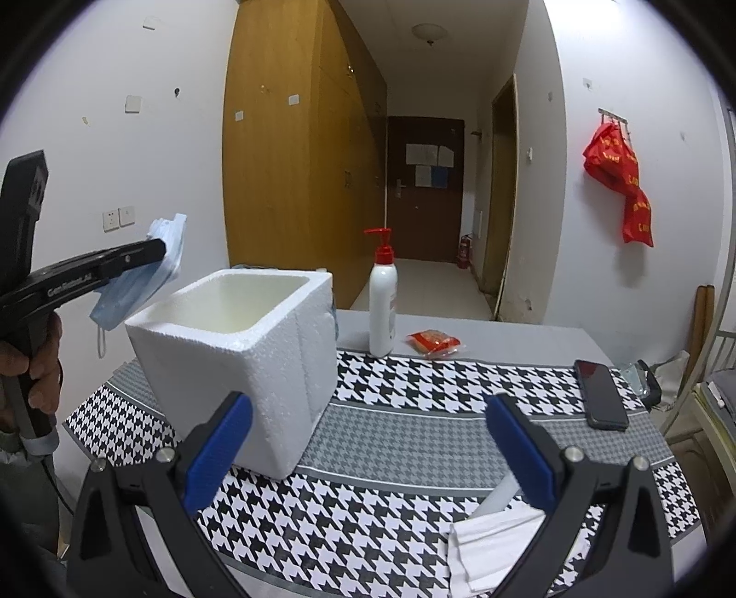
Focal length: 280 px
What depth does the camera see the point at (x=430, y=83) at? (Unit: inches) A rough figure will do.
Roughly 110 in
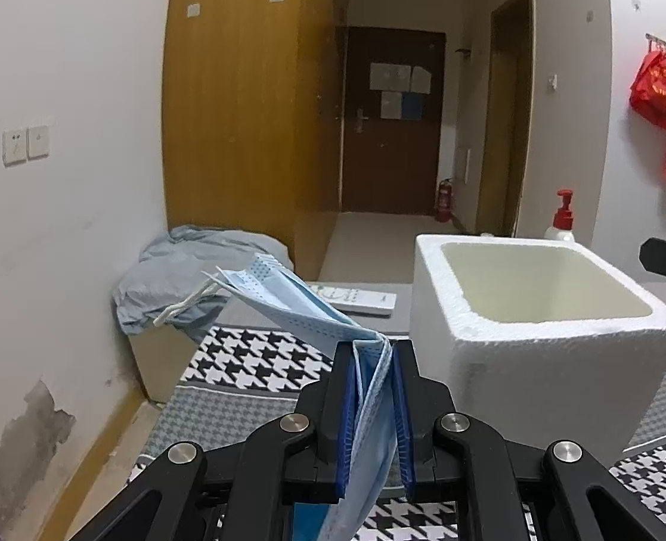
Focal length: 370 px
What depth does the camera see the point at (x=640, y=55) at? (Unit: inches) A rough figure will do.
Roughly 37 in
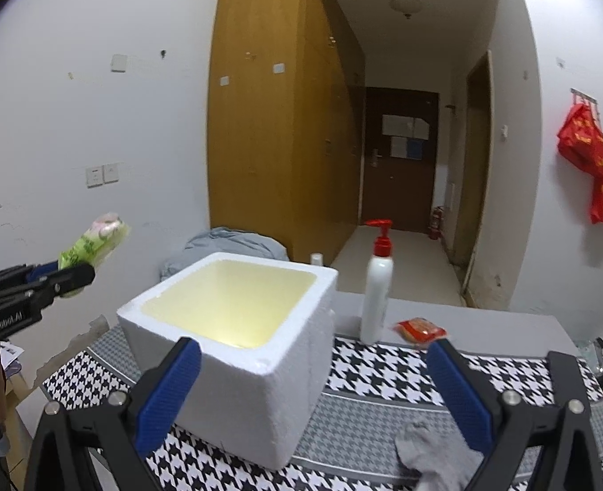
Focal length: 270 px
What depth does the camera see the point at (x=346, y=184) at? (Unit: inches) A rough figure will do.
Roughly 112 in
